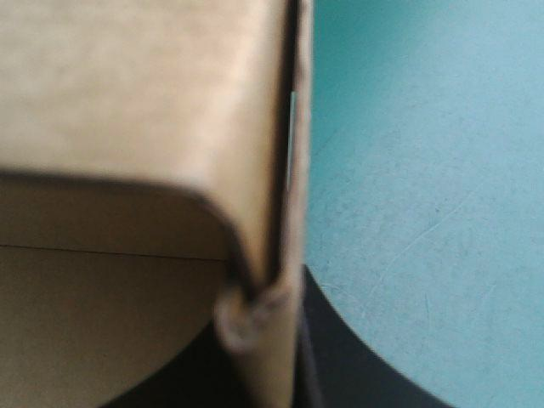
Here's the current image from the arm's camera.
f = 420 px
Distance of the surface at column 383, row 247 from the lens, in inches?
That's 9.3 in.
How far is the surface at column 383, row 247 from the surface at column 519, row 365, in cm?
Close to 8.3 cm.
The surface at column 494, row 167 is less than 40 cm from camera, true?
yep
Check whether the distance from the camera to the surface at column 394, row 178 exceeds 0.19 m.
yep
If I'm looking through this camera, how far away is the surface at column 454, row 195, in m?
That's 0.249 m.
